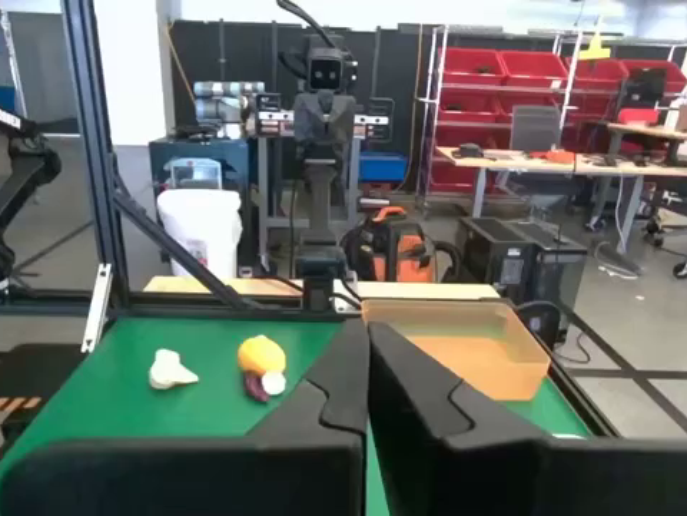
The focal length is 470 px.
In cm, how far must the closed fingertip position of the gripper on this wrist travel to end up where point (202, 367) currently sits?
64.1

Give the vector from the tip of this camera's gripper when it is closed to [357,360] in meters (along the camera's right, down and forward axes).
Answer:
(-0.004, -0.001, -0.026)

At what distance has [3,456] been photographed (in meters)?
0.508

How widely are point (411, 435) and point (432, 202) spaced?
4.571m

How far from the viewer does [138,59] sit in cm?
342.3

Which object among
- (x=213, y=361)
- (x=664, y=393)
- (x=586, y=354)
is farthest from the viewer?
(x=586, y=354)

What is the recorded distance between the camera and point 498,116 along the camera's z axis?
409.5 cm

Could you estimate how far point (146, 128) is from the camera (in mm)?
3548

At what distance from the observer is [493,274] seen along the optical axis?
7.833 feet

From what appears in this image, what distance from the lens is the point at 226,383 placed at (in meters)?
0.659

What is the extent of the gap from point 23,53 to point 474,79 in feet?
12.694

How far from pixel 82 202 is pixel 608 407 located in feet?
14.508

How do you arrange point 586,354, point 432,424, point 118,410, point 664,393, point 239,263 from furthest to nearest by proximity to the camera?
point 239,263 > point 586,354 > point 664,393 > point 118,410 > point 432,424

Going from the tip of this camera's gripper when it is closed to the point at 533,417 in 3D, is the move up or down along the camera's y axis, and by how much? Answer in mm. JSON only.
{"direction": "down", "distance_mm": 197}

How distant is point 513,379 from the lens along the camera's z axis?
0.637 meters

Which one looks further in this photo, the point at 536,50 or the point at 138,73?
the point at 536,50

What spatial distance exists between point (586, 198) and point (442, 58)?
1.897 meters

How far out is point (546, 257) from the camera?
230.6cm

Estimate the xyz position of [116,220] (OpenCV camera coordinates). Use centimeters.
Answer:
(-38.2, -6.4, 75.6)

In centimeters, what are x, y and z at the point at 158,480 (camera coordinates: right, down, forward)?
(-1.4, 1.7, 3.4)

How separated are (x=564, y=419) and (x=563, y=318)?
201.8 centimetres

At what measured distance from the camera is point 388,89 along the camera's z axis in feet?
13.221

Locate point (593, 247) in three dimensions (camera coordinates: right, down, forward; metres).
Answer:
(2.103, -0.091, 3.939)

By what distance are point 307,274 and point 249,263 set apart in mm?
1984

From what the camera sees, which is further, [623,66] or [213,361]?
[623,66]

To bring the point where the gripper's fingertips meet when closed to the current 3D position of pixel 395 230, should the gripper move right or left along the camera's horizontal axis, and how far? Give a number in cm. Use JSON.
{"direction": "right", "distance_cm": 25.6}

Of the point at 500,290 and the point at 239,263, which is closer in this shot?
the point at 500,290
